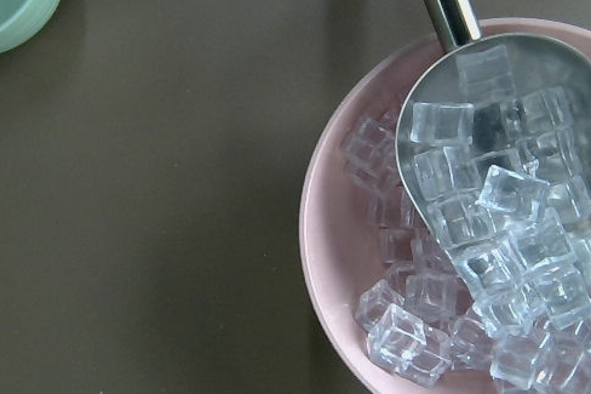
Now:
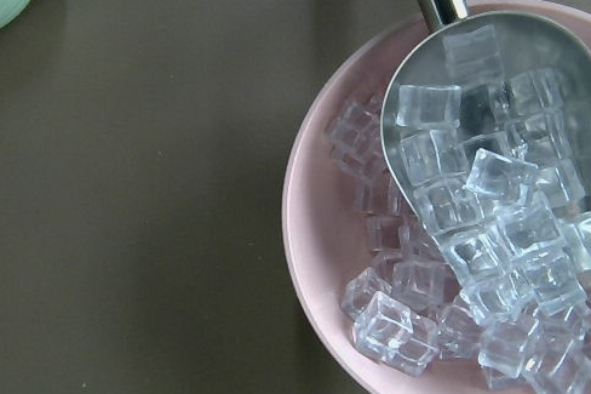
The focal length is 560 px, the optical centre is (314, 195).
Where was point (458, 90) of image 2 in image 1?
[471, 108]
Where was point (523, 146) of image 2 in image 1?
[535, 162]
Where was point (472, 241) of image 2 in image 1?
[485, 256]
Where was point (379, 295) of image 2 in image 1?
[393, 307]
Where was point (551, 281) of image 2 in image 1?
[562, 295]
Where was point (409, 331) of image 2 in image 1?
[423, 343]
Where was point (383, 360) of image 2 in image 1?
[396, 371]
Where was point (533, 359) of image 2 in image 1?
[544, 371]
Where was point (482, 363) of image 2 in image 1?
[494, 374]
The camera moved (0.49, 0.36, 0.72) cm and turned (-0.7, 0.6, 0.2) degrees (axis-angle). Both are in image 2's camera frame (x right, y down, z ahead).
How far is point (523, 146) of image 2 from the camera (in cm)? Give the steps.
Match in image 1: (535, 162)
Lens distortion: small
Corrected for the turn = (535, 162) rotated by (0.7, -0.6, -0.2) degrees = (528, 155)
Shift in y = 155 − 146 = 9 px, too small to triangulate
Depth by eye ≈ 26.4 cm
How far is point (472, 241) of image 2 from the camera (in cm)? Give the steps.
Match in image 1: (485, 256)
Lens distortion: small
Corrected for the turn = (485, 256) rotated by (0.7, -0.6, -0.2) degrees = (479, 248)
Shift in x = 479 − 472 = 7 px, too small to triangulate
Depth by eye ≈ 26.1 cm
